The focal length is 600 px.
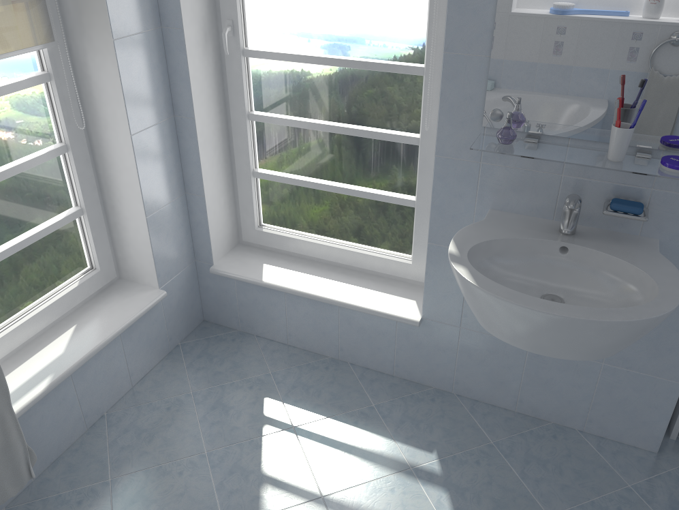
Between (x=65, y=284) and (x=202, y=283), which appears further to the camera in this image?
(x=202, y=283)

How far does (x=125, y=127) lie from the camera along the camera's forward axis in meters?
2.17

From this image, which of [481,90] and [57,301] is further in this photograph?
[57,301]

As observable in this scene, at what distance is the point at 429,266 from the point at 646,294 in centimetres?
76

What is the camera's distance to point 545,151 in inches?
68.6

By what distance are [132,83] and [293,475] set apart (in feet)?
4.89

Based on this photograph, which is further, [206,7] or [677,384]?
[206,7]

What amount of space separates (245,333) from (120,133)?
107 cm

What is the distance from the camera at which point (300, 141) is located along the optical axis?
96.2 inches

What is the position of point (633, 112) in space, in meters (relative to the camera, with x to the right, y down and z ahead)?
(0.83, -0.40, 1.69)

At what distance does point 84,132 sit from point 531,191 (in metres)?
1.60

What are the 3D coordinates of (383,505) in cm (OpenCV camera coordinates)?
(15, 83, 201)

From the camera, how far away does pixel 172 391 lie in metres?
2.47

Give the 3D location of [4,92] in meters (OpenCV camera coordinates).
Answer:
(-1.06, -0.51, 1.91)

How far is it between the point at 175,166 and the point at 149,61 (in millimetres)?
432

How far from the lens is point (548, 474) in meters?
2.12

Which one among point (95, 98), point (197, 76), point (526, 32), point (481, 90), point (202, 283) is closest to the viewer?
point (526, 32)

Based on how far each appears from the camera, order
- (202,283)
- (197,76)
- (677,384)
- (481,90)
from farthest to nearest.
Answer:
(202,283) > (197,76) > (677,384) > (481,90)

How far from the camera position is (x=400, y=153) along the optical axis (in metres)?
2.29

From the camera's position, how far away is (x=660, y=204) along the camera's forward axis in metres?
1.78

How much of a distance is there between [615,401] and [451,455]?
618mm

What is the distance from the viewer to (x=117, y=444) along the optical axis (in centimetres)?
223

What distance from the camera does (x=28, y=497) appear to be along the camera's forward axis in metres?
2.04
